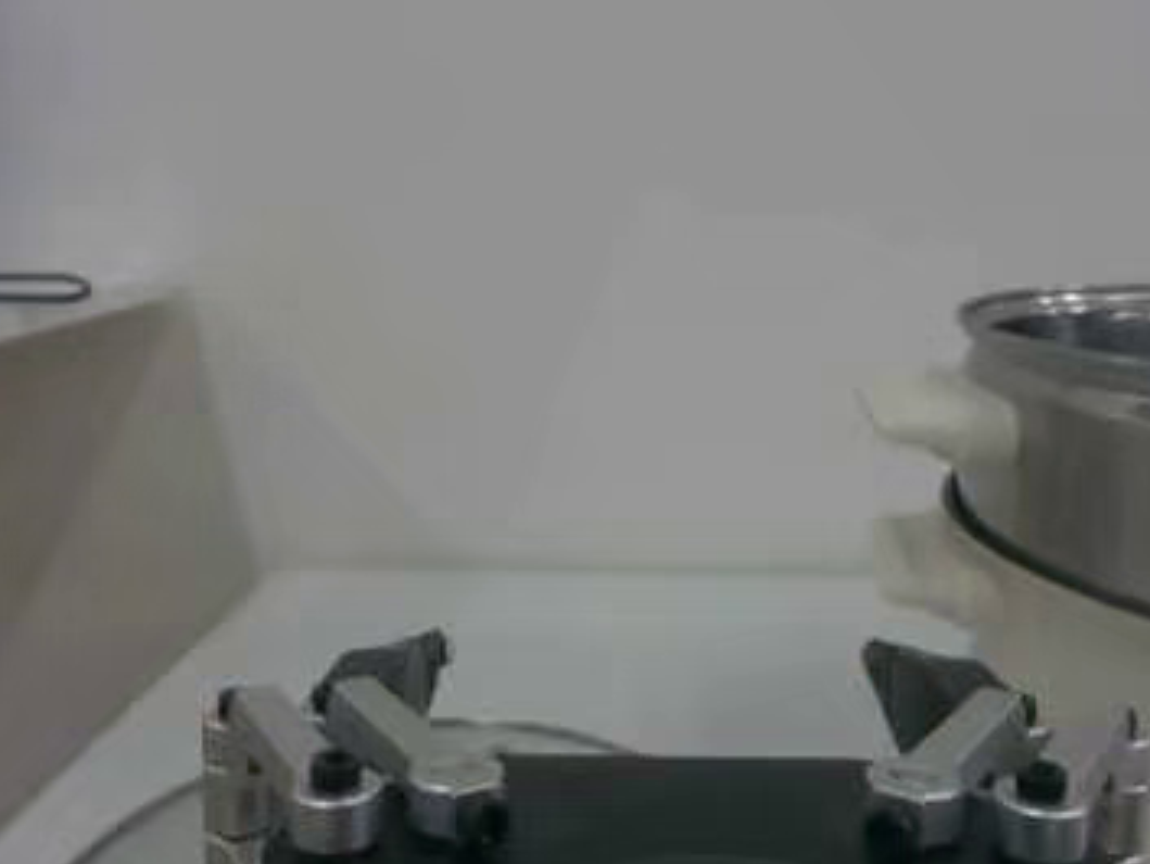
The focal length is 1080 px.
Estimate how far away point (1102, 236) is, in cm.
68.8
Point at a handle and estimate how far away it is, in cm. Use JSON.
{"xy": [933, 412], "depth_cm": 36.9}
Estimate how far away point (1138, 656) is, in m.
0.314
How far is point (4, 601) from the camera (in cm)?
79.7
